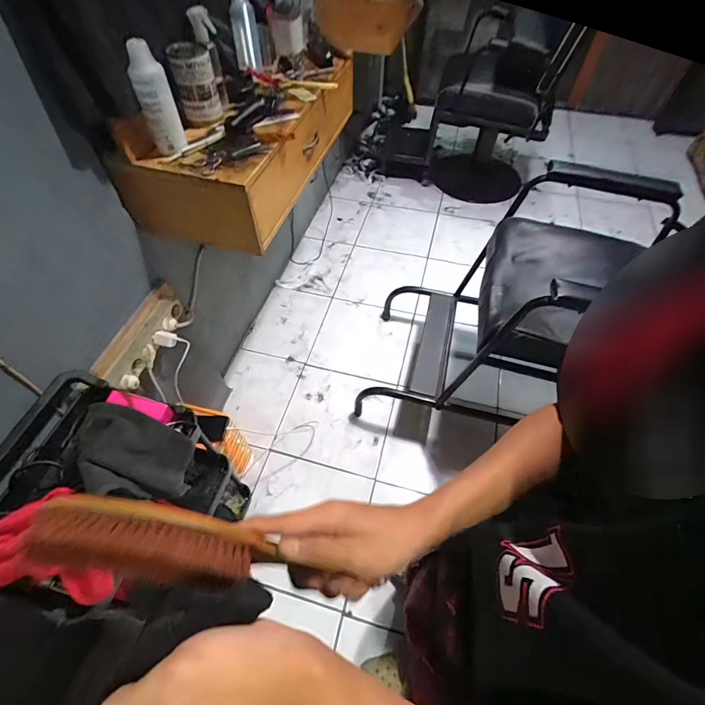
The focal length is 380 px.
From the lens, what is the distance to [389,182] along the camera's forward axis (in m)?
2.175

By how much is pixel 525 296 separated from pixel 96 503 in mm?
1051

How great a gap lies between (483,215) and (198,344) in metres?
1.638

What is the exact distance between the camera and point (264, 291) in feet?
5.742

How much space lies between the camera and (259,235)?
2.896 ft

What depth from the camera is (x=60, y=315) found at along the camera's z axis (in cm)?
76.8

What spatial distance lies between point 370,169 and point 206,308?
1.337 meters

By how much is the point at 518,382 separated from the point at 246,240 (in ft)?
3.349

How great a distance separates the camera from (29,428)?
0.703 metres

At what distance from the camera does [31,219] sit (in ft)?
2.222

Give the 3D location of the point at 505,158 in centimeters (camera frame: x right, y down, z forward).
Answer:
(97.6, -124.2, 241.9)

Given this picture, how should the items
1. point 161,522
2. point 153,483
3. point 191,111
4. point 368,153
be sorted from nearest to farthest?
1. point 161,522
2. point 153,483
3. point 191,111
4. point 368,153

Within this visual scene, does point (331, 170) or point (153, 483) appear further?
point (331, 170)

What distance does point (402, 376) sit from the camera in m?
1.540

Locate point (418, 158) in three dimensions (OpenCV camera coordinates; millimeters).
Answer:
(375, -1104, 2158)

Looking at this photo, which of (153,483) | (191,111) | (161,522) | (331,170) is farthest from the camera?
(331,170)

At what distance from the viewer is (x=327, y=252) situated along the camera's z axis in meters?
1.959

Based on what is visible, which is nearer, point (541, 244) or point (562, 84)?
point (541, 244)

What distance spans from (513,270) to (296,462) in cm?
94.7

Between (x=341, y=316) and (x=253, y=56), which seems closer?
(x=253, y=56)

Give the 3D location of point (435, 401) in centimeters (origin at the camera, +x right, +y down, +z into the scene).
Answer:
(27.3, 16.3, 124.7)

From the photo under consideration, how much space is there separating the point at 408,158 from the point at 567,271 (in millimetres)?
1408

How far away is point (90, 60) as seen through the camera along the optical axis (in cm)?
63.5
